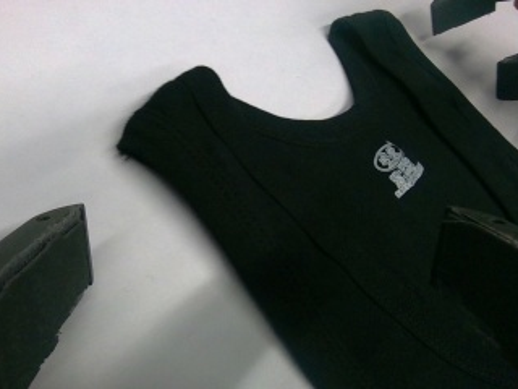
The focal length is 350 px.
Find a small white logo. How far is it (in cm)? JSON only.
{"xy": [397, 167], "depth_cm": 17.2}
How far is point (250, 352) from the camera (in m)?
0.108
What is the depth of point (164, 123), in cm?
13.4
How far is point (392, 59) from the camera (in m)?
0.216
